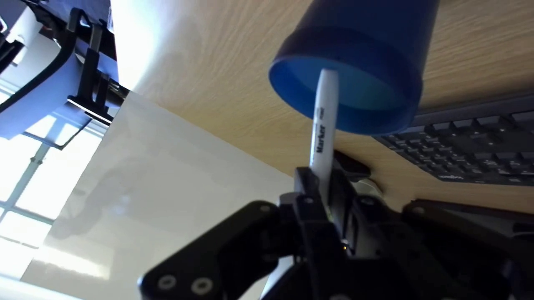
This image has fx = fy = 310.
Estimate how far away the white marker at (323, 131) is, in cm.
15.5
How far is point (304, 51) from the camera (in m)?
0.133
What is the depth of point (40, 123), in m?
3.314
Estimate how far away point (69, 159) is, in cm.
354.8
